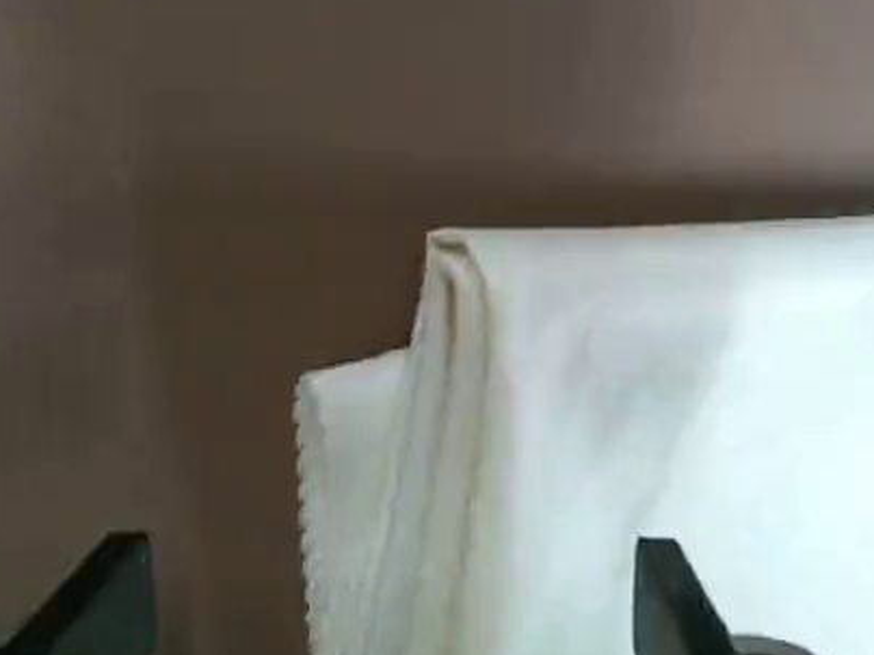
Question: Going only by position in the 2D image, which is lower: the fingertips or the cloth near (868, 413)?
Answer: The fingertips

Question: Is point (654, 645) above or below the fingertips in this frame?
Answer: Below

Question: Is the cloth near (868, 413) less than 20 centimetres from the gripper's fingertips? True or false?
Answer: True

